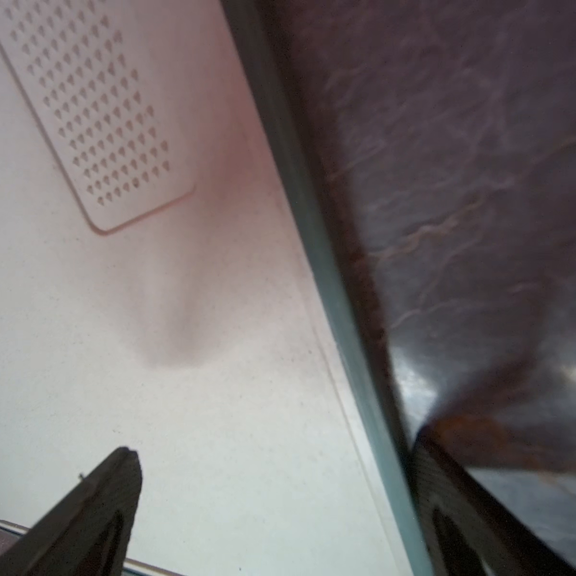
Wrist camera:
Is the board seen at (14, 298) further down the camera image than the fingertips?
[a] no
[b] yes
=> a
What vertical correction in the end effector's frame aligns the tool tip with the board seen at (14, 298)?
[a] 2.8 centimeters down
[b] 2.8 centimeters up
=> b
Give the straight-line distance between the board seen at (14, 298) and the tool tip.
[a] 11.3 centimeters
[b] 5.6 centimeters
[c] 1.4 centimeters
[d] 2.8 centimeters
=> a
